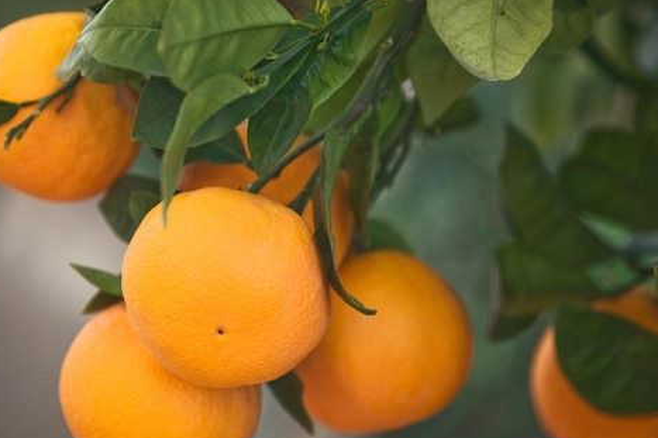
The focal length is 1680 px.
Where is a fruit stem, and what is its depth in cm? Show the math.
Pixel: (41, 107)
Opposite edges: (3, 142), (81, 75)
Apparent span = sqrt((81 - 3)^2 + (142 - 75)^2) = 103 px
True span: about 4.0 cm
Depth = focal length * true span / apparent span = 1680 * 4.0 / 103 = 65.2 cm
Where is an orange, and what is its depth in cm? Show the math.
Pixel: (226, 288)
Opposite edges: (135, 231), (316, 344)
Apparent span = sqrt((316 - 135)^2 + (344 - 231)^2) = 213 px
True span: about 7.4 cm
Depth = focal length * true span / apparent span = 1680 * 7.4 / 213 = 58.4 cm
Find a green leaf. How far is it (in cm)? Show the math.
Pixel: (192, 121)
Opposite edges: (164, 221), (226, 73)
Apparent span = sqrt((226 - 164)^2 + (221 - 73)^2) = 160 px
True span: about 5.1 cm
Depth = focal length * true span / apparent span = 1680 * 5.1 / 160 = 53.5 cm
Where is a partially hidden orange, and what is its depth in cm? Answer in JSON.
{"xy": [148, 410], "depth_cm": 63.1}
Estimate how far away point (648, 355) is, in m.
0.694
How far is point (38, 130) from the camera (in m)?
0.660
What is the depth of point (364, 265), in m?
0.701
